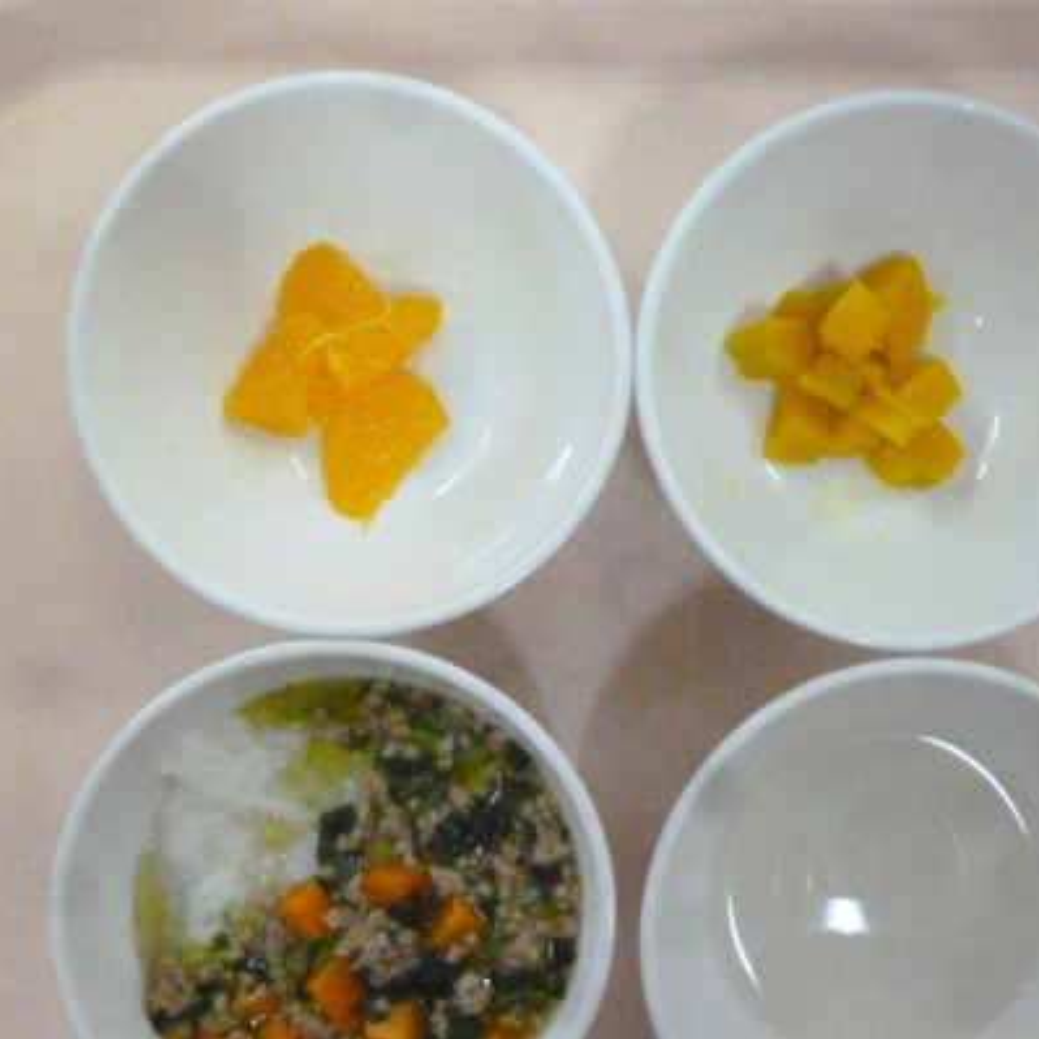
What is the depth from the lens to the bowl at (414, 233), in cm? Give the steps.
Edges: (66, 353), (634, 353)
Actual size parallel to the image plane ≈ 13.4 cm
Size in pixels = 634 - 66 = 568 px
Focal length ≈ 1260 px
Depth = focal length × actual size / size in pixels = 1260 × 13.4 / 568 = 29.7 cm
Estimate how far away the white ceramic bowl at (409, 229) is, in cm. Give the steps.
Edges: (64, 355), (631, 355)
Actual size parallel to the image plane ≈ 13.4 cm
Size in pixels = 631 - 64 = 567 px
Depth = focal length × actual size / size in pixels = 1260 × 13.4 / 567 = 29.8 cm
